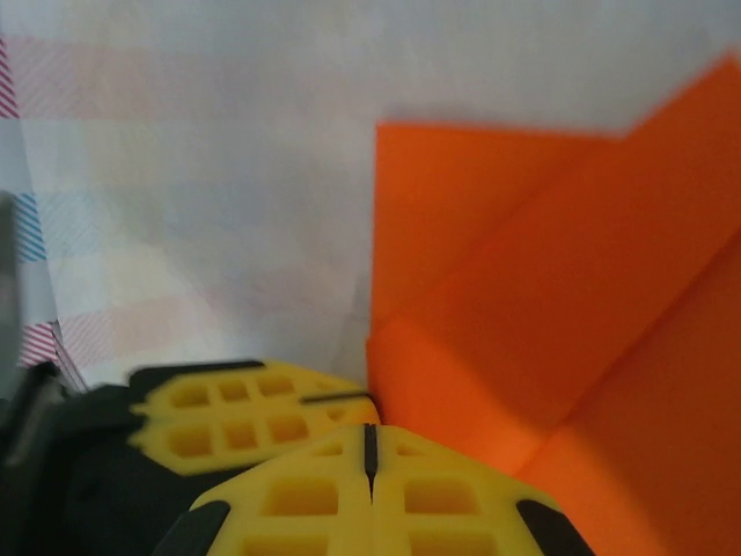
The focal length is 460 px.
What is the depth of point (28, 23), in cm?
36.0
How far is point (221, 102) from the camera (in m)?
0.171
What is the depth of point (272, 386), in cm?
13.8
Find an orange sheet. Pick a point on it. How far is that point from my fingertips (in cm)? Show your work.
Where the fingertips would meet: pixel (372, 451), depth ≈ 9.3 cm
Orange sheet: pixel (482, 365), depth ≈ 10.6 cm
Forward = object depth − fingertip depth = 10.6 − 9.3 = 1.3 cm
Right of the fingertips ≈ 2.6 cm
Down from the fingertips ≈ -1.5 cm
Straight-line distance = √(forward² + right² + down²) = √(1.3² + 2.6² + (-1.5)²) = 3.3 cm
